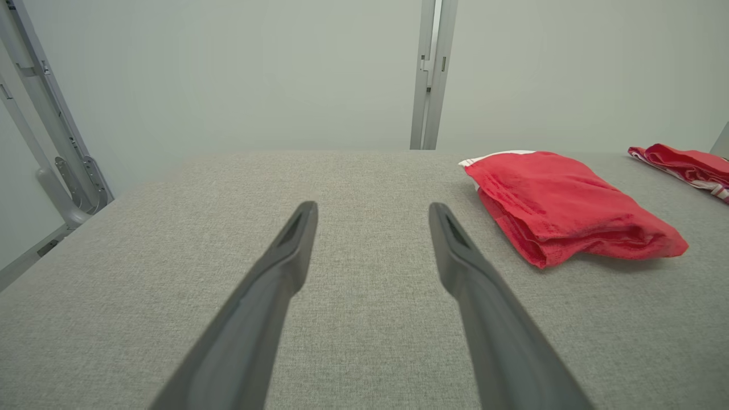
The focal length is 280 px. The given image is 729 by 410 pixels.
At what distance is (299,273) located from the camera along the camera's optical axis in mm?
84

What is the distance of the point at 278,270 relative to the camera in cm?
7.3

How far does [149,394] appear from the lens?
17.5 centimetres

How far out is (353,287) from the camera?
241 millimetres

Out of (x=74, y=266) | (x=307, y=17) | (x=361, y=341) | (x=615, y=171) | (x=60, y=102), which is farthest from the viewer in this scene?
(x=60, y=102)

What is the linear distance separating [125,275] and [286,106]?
61.6 cm

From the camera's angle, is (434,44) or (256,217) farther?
(434,44)

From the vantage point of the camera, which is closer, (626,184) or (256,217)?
(256,217)

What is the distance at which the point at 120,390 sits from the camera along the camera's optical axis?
175mm

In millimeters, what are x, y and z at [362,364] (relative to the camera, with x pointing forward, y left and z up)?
(192, 1, -118)

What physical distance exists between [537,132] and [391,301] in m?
0.809

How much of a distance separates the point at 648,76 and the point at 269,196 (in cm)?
103.8

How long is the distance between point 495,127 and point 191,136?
89.4cm

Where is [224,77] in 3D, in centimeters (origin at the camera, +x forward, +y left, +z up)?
(73.2, 37.2, 31.5)

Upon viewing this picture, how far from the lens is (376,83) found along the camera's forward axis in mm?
748

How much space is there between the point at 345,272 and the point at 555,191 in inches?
8.68

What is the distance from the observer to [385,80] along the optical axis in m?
0.743

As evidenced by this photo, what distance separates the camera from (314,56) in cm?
71.1

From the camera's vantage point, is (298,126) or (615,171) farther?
(298,126)

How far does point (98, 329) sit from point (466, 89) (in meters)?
0.826

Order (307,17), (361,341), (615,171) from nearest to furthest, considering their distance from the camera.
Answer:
1. (361,341)
2. (615,171)
3. (307,17)

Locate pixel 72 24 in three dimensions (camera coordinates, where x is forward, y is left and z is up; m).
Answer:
(0.651, 0.739, 0.434)

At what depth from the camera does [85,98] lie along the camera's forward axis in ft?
2.448
